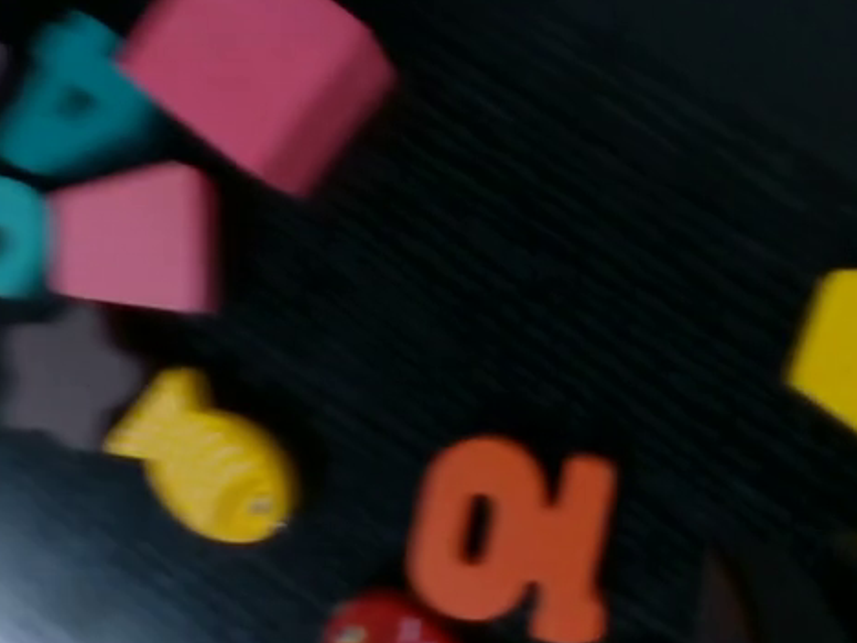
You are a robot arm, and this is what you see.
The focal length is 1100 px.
1. If the image were cropped to keep only x < width / 2, would the yellow fish be cut out?
Options: yes | no
no
2. Would pulling the yellow fish to the left bring it closer to the centre of the photo?
Options: yes | no
no
